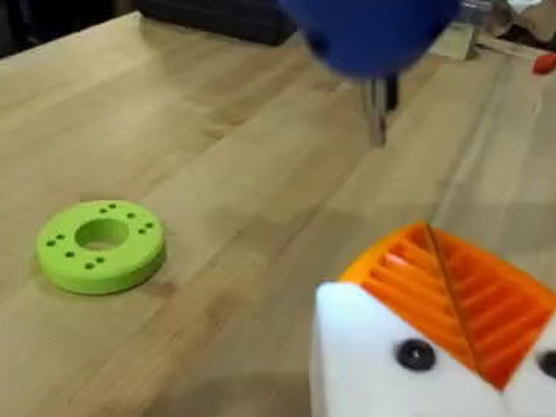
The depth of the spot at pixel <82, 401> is 31.7 cm.
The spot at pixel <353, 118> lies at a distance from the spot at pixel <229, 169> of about 18.3 cm.
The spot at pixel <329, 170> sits 53.9 cm from the camera.
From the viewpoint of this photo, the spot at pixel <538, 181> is 55.6 cm away.
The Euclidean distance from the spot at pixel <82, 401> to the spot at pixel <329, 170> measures 31.3 cm.
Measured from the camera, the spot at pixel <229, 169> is 52.6 cm away.
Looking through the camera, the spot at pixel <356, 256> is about 44.0 cm away.
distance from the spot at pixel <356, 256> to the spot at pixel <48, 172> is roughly 28.3 cm
